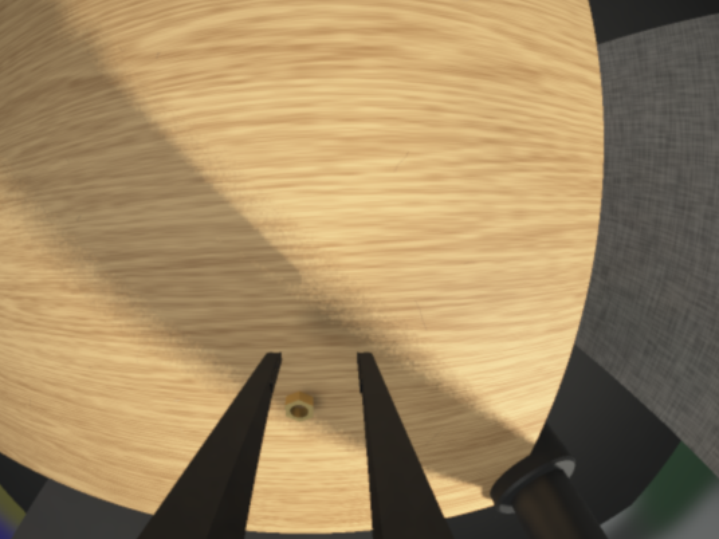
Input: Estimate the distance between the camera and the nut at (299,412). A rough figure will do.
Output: Estimated at 18 cm.
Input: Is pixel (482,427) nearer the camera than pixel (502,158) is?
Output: no
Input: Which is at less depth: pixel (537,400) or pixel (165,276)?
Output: Pixel (165,276) is in front.
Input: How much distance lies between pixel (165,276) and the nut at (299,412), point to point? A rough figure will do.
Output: Around 11 cm, point to point.
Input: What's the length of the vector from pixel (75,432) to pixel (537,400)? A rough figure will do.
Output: That's roughly 39 cm.
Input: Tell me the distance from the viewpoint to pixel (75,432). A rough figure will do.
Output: The camera is 18 cm from pixel (75,432).
